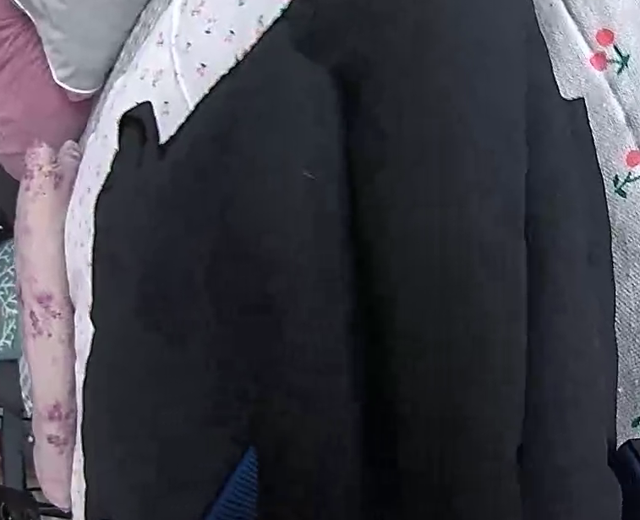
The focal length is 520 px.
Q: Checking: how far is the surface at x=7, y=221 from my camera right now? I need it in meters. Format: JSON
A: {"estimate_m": 1.350}
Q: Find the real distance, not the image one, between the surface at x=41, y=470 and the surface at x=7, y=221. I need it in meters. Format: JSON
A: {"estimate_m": 0.980}
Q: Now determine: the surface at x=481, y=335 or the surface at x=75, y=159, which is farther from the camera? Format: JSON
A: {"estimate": "surface at x=75, y=159"}
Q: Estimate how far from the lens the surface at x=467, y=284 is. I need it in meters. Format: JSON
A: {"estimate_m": 0.094}
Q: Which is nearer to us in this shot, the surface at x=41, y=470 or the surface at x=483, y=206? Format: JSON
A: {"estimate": "surface at x=483, y=206"}
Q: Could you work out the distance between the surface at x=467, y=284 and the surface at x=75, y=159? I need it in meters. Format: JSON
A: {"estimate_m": 0.757}
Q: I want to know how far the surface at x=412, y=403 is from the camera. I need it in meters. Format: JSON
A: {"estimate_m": 0.096}
